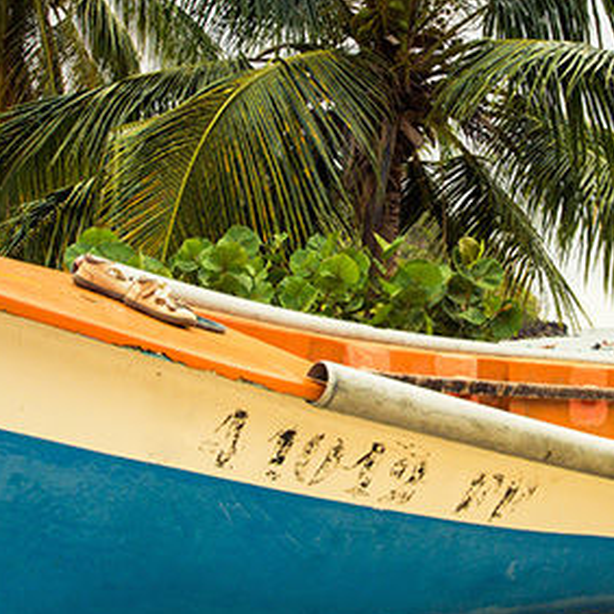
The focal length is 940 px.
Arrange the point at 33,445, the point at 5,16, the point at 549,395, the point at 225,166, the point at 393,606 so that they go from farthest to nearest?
the point at 5,16
the point at 225,166
the point at 549,395
the point at 393,606
the point at 33,445

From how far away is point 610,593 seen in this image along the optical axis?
7.02 feet

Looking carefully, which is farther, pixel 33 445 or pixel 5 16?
pixel 5 16

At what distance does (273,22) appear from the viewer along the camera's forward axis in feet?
21.9

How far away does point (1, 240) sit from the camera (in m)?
8.04

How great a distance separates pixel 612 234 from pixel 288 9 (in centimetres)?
309

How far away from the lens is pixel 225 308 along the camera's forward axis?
2.75 m

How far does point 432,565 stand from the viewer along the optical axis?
1.77 m

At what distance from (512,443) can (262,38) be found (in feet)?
18.6

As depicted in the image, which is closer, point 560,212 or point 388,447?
point 388,447

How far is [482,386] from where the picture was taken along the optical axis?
2300 mm

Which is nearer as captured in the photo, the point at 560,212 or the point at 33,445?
the point at 33,445

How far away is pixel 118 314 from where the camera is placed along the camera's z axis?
1.54 metres

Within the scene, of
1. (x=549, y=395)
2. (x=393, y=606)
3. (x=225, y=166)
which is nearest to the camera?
(x=393, y=606)

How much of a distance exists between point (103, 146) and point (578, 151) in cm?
355

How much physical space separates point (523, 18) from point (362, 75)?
1648 mm

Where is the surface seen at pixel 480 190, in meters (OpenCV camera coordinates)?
(1.60, -1.07, 8.49)

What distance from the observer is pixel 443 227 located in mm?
8587

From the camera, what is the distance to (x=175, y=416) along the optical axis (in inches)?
58.0

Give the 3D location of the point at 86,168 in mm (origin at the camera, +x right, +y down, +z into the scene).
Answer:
(-1724, -1093, 7423)

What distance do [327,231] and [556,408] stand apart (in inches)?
144

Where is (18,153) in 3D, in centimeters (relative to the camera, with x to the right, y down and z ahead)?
(-240, -129, 793)

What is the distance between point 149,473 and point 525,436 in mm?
668
